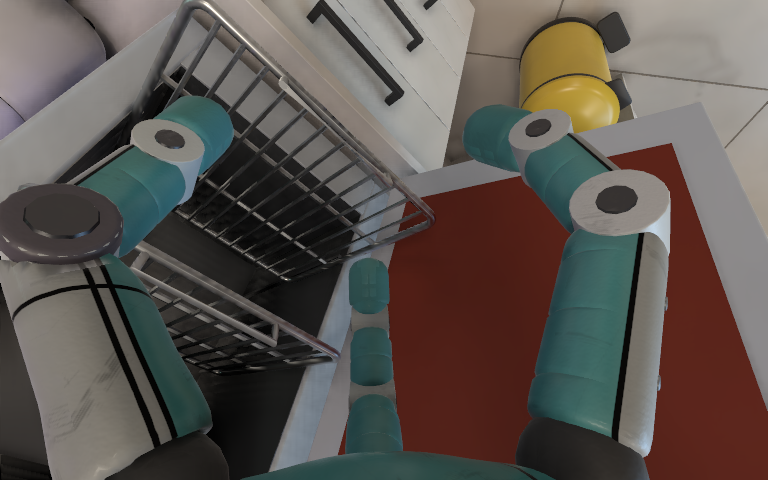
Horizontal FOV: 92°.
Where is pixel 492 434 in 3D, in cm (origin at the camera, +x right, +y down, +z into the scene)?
(7.0, 12.5, 23.9)

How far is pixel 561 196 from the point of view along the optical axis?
0.073m

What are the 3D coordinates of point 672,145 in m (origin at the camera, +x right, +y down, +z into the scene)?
(0.239, -0.078, 0.308)

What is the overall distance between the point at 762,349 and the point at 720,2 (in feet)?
3.471

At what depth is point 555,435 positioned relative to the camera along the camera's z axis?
48 mm

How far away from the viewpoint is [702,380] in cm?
20.5

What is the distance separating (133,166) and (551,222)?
314mm

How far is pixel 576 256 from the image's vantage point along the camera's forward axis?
6.2 centimetres

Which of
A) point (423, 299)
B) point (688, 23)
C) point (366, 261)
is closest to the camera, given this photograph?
point (366, 261)

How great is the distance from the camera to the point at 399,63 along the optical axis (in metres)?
0.579

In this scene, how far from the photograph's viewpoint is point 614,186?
2.55 inches

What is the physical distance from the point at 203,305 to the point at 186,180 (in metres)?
0.182

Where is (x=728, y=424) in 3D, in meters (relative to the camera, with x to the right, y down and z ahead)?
(0.175, 0.094, 0.189)

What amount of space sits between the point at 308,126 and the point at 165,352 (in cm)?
42.1

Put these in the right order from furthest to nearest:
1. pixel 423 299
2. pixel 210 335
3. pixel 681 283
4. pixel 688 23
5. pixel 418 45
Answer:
1. pixel 688 23
2. pixel 418 45
3. pixel 210 335
4. pixel 423 299
5. pixel 681 283

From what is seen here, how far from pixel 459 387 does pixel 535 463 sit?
0.237m

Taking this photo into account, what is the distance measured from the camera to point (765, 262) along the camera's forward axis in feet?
0.742

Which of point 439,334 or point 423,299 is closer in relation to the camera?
point 439,334

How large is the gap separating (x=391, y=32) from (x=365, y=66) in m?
0.126

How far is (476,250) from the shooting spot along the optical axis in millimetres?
340

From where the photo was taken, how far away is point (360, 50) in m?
0.467

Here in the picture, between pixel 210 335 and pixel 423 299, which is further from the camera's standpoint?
pixel 210 335

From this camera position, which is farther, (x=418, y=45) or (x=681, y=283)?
(x=418, y=45)
